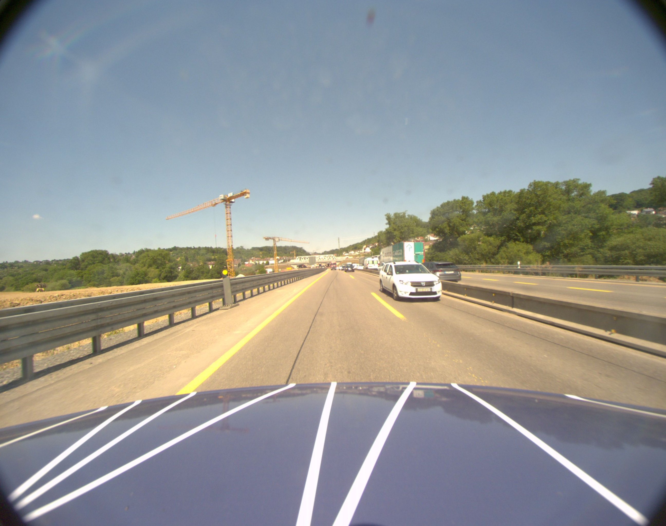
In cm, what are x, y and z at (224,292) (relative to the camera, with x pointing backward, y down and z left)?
(-901, 102, 423)

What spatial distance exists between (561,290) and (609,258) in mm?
80777

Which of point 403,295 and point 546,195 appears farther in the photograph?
point 546,195

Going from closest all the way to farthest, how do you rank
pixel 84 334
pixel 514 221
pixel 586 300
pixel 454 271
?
pixel 84 334 → pixel 586 300 → pixel 454 271 → pixel 514 221

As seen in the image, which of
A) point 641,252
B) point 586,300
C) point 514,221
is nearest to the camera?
point 586,300

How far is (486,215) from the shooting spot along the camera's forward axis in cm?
7669

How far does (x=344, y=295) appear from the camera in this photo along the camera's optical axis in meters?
11.4

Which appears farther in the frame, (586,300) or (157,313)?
(586,300)

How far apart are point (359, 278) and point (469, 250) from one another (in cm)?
6717

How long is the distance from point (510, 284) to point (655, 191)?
96.1 metres

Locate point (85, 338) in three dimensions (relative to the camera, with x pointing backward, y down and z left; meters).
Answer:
(-4.29, 1.34, 4.56)

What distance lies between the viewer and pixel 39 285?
27383 millimetres

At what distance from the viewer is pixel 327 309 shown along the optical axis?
8.53 metres

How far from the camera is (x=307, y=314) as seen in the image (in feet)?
25.2

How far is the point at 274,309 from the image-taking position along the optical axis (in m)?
8.98

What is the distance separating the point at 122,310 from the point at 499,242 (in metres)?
85.0

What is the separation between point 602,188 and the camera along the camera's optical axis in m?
69.8

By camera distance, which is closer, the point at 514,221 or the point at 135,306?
the point at 135,306

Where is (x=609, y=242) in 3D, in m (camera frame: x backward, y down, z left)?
(-58.21, -5.78, -68.45)

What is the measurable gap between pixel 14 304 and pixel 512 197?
96767 millimetres

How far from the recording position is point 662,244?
50.4 m

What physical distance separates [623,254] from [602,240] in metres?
17.9

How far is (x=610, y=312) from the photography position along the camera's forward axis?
6.48 m
